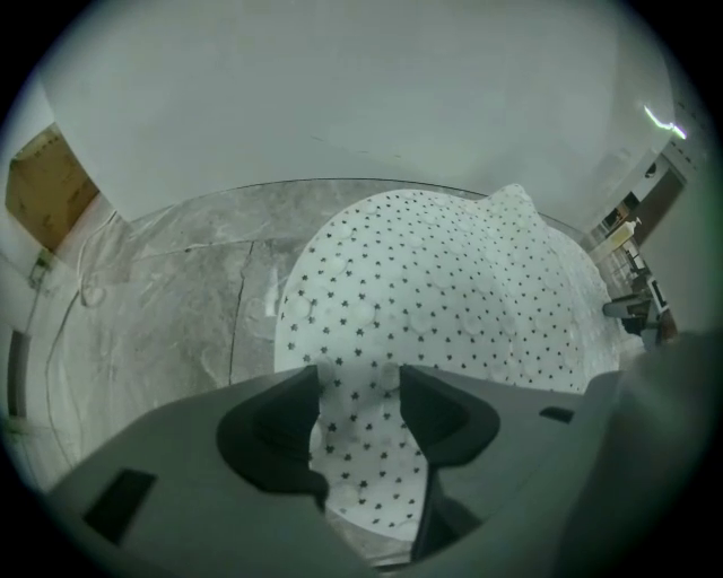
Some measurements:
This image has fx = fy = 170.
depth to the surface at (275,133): 0.251 metres
